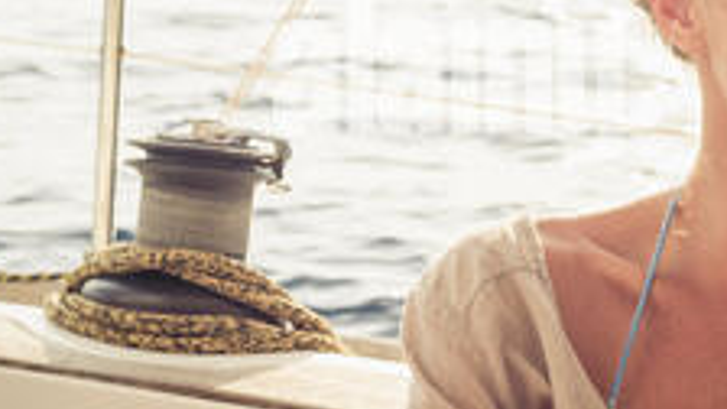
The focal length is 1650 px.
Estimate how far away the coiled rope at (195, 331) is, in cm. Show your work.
Edges: (45, 310), (343, 343)
True size ≈ 33.8 cm
Size in the image = √((343 - 45)² + (343 - 310)²) = 300 px
Distance from the camera = focal length × true size / size in the image = 1650 × 33.8 / 300 = 185.9 cm
